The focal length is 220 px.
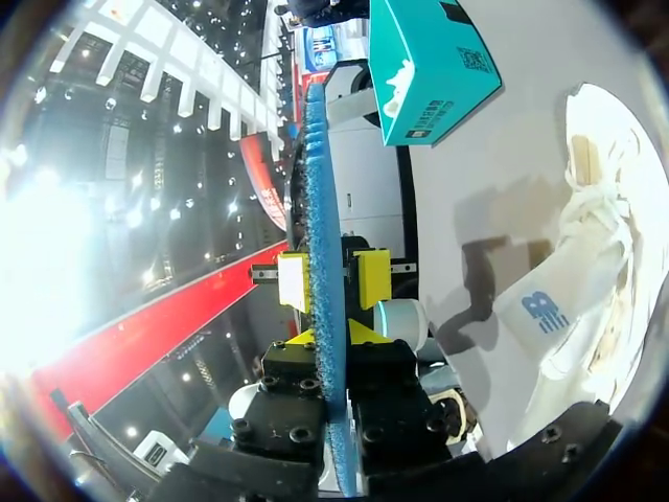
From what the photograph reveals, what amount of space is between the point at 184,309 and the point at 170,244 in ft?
4.424

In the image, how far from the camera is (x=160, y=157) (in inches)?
124.93

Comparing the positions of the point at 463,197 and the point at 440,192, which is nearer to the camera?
the point at 463,197

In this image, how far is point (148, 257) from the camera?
3.037 meters

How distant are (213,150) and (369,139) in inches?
164.61

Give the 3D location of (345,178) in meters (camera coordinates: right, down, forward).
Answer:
(0.070, -0.721, 2.497)

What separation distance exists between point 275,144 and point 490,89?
630.6 cm

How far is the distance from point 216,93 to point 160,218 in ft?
11.536

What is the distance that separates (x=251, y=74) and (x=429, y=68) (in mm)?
7656

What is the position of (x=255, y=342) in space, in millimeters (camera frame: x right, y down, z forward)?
(-2284, 2780, 5282)

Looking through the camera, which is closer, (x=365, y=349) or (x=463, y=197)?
(x=365, y=349)

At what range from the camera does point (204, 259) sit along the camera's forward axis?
4392 millimetres

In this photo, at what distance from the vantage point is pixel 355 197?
2.517 metres

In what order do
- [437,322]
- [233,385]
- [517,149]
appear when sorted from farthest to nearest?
[233,385] → [437,322] → [517,149]

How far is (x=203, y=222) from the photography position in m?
4.402

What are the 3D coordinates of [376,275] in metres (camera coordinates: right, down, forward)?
(0.019, 0.018, 0.111)

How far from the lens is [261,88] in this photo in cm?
541.5

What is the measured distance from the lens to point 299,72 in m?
5.221

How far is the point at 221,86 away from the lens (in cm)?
424.4

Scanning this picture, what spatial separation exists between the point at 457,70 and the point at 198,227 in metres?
5.257

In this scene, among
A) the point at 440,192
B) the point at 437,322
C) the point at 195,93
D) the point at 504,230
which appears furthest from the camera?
the point at 195,93

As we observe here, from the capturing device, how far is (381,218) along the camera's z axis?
2.534 meters

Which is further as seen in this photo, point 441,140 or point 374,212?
point 374,212
